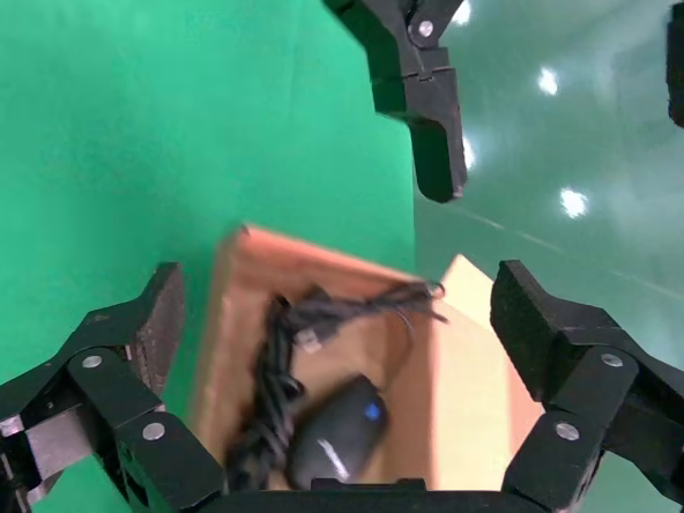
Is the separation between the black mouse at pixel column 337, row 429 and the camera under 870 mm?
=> Yep
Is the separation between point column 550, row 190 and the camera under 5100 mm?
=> Yep
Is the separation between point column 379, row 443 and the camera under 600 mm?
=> Yep
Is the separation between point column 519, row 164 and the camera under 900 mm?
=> Nope
